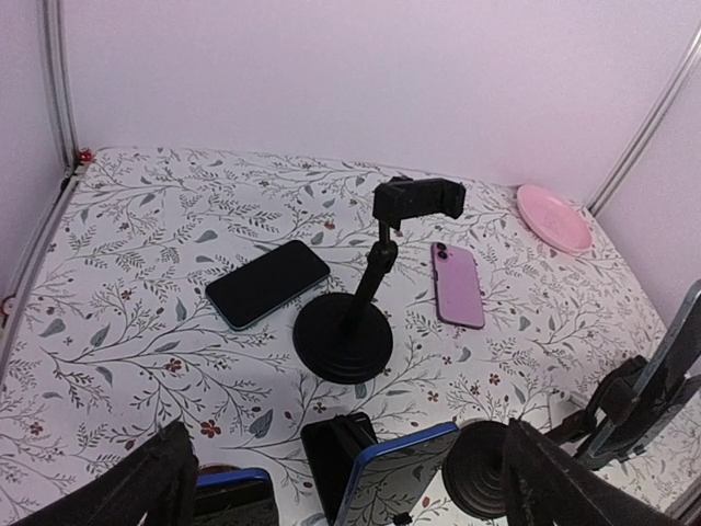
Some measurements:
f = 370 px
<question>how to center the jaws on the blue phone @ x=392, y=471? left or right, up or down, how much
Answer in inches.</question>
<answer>1.1 to the right, 4.7 down</answer>
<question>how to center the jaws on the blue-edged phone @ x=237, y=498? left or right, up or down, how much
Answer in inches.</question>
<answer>2.4 to the left, 4.3 down</answer>
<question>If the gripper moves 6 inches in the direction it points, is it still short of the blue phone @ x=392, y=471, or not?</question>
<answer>No.</answer>
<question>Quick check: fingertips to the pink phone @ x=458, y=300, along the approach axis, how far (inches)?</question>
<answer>14.0</answer>
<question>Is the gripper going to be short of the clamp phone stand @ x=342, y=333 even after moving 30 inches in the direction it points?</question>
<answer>No.</answer>
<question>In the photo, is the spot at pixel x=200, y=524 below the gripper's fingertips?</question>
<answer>Yes.</answer>
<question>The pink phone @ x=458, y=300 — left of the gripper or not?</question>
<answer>No.</answer>
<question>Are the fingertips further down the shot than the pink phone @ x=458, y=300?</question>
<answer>Yes.</answer>
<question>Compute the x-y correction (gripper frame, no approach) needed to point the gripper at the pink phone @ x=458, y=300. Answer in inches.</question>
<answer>5.9 to the right, 6.9 down</answer>
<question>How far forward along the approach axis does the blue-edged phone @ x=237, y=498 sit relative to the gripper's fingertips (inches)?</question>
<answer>1.4</answer>
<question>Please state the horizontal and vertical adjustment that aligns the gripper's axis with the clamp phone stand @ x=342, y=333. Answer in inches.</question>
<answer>0.2 to the left, 6.2 down</answer>
